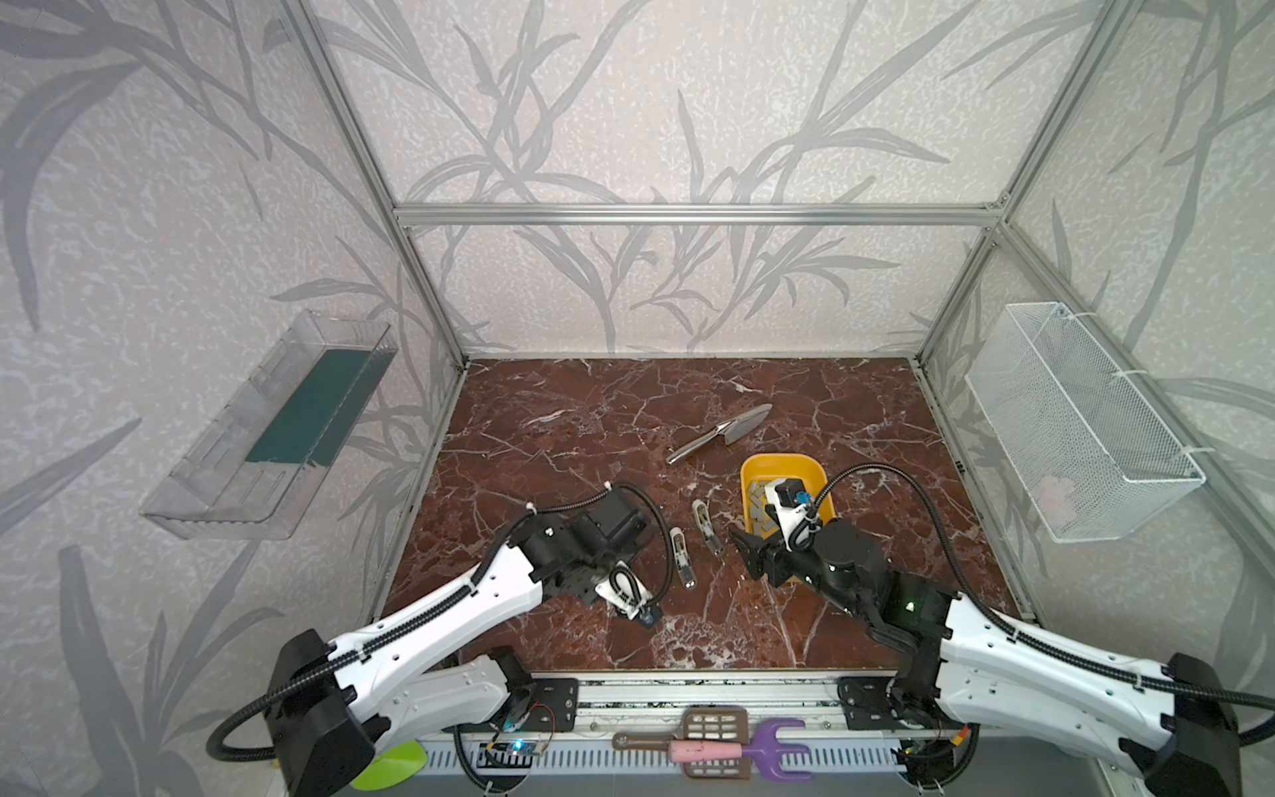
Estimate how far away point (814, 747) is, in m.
0.725
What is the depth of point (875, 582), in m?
0.562
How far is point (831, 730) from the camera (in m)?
0.738
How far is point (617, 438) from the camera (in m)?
1.084
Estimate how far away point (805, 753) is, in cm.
71.6
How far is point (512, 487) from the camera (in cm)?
100.3
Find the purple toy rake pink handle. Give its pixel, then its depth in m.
(767, 748), 0.701 m
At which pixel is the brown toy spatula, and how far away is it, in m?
(717, 724), 0.743 m
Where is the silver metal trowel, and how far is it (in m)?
(734, 428), 1.086 m
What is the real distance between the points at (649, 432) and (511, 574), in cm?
61.9
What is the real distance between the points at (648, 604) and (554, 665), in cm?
27.2
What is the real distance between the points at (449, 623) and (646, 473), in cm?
59.6
